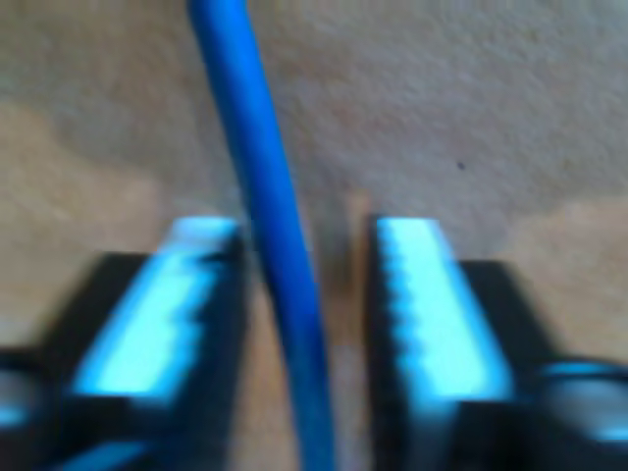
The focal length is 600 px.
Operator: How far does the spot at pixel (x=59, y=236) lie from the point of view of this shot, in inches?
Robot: 3.3
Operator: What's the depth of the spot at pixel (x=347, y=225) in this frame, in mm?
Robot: 84
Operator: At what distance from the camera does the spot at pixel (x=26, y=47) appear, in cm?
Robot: 7.2
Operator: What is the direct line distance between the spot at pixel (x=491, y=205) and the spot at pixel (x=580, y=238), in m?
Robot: 0.014
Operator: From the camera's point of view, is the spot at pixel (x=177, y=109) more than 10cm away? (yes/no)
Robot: no
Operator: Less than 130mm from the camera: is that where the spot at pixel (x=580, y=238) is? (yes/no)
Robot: yes
